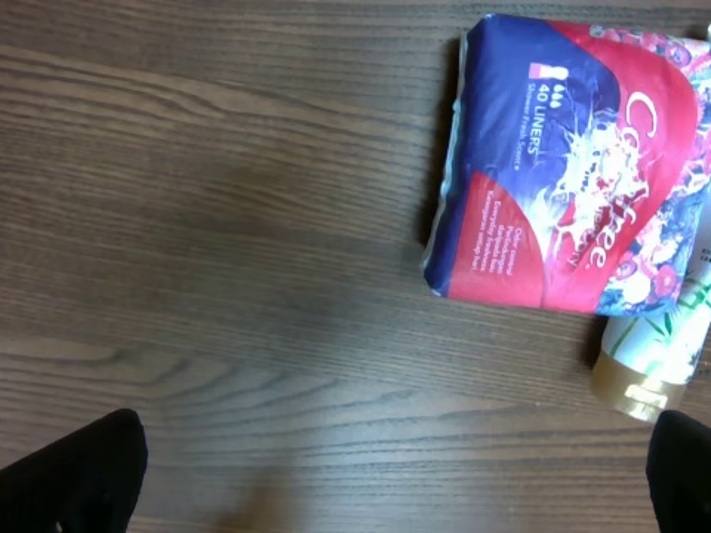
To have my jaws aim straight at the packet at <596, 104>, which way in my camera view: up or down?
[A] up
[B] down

A

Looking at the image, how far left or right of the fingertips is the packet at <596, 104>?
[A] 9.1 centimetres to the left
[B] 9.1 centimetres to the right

B

